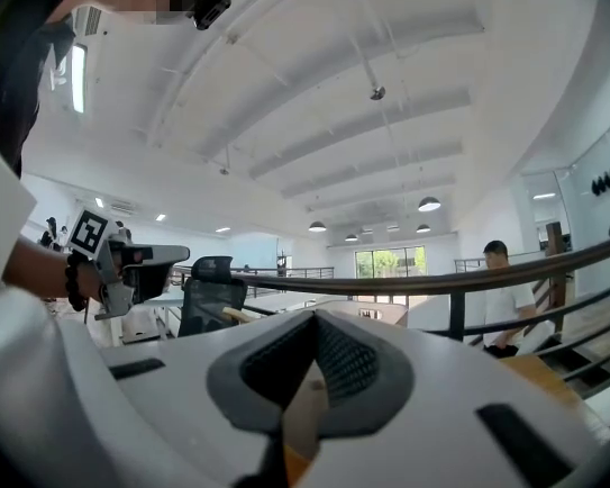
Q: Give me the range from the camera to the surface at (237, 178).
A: roughly 4640 mm
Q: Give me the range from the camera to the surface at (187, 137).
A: roughly 2769 mm
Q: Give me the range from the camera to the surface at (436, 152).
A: roughly 3091 mm
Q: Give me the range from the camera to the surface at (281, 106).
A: roughly 2172 mm
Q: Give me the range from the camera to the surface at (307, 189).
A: roughly 5212 mm
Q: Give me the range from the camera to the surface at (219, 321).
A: roughly 929 mm
